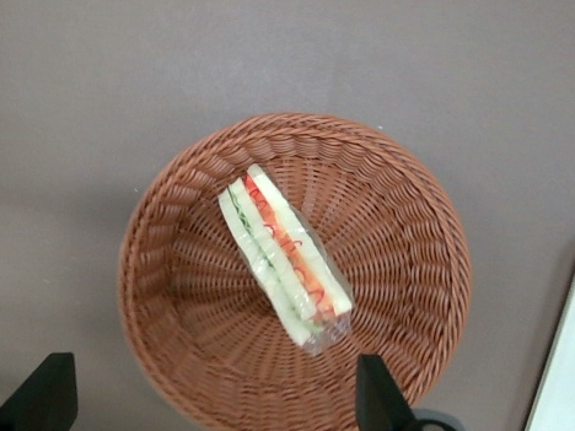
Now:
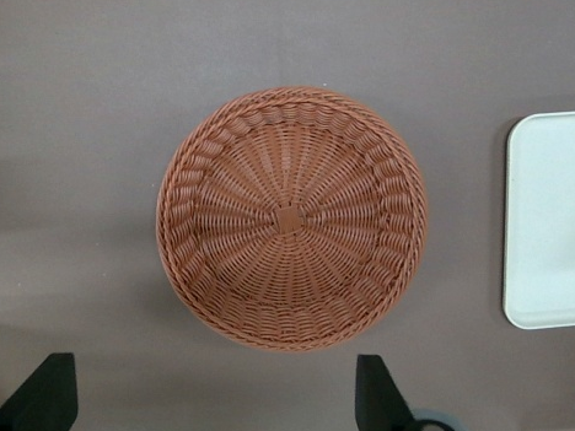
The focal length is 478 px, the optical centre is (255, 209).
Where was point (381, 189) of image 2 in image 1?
[413, 274]
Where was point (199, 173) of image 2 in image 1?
[196, 193]
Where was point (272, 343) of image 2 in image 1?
[226, 427]
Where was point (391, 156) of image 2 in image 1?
[440, 240]
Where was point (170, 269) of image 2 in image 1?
[124, 303]
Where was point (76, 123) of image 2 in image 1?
[63, 88]
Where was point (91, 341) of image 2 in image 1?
[7, 357]
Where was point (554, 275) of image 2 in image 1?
out of view
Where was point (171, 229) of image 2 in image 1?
[140, 252]
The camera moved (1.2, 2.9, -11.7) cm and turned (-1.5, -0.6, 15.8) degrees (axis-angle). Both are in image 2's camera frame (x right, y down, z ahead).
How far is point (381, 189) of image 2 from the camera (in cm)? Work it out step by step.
Match in image 1: (413, 274)
Lens distortion: small
With the camera's turn undone = (413, 274) rotated by (1.5, 0.6, -15.8) degrees = (428, 215)
Shift in x = 428 - 381 = 47 px
Pixels from centre = 428 - 255 = 173 px
Depth = (focal length * move right - pixels from centre * move ahead) / shift = (478 * 1.2 - 173 * (-11.7)) / 47 = (573.6 - (-2024.1)) / 47 = 2597.7 / 47 = 55.3 cm
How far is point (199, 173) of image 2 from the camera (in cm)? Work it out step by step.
Match in image 1: (196, 193)
Lens distortion: small
With the camera's turn undone = (196, 193) rotated by (1.5, 0.6, -15.8) degrees = (197, 197)
Shift in y = 197 - 173 = 24 px
Pixels from centre = 197 - 209 = -12 px
Depth = (focal length * move down - pixels from centre * move ahead) / shift = (478 * 2.9 - (-12) * (-11.7)) / 24 = (1386.2 - 140.4) / 24 = 1245.8 / 24 = 51.9 cm
